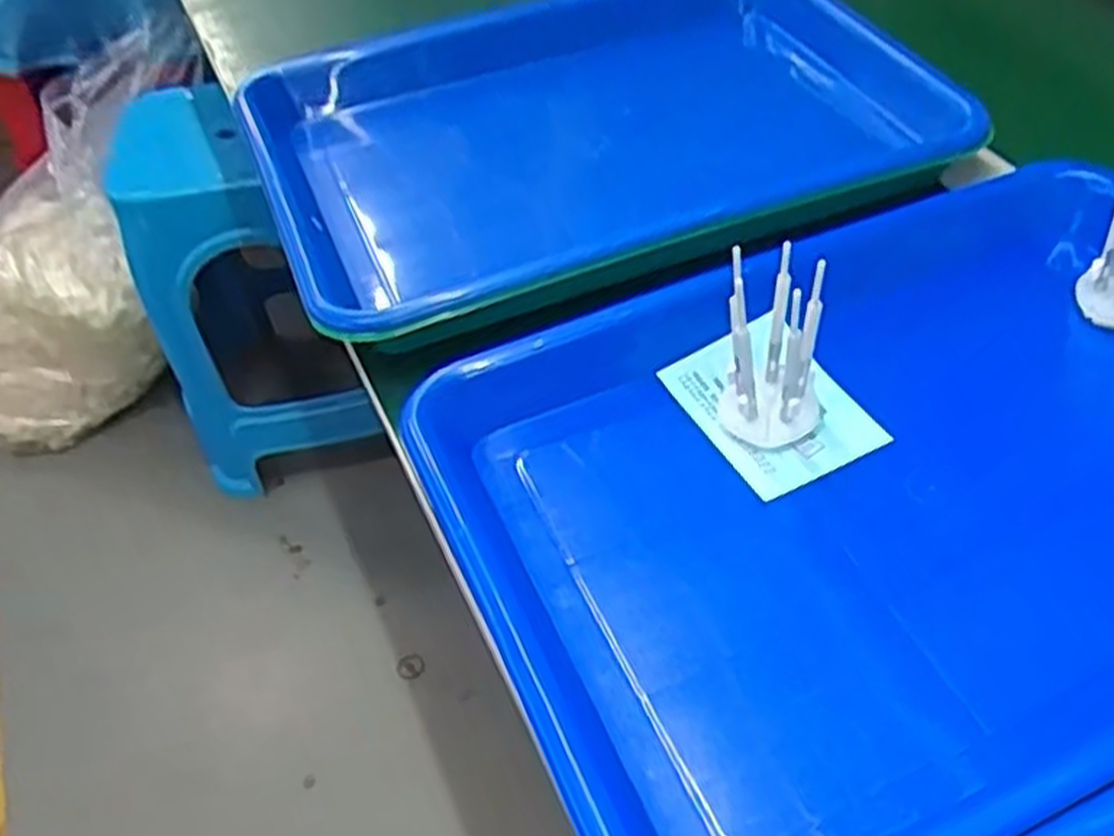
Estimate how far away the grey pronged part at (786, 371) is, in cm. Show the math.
Edge pixels: (782, 244), (775, 450)
Actual size ~ 7.6 cm
Size in pixels = sqrt((782 - 775)**2 + (450 - 244)**2) = 206 px
Focal length ~ 940 px
Depth = focal length * actual size / size in pixels = 940 * 7.6 / 206 = 34.7 cm
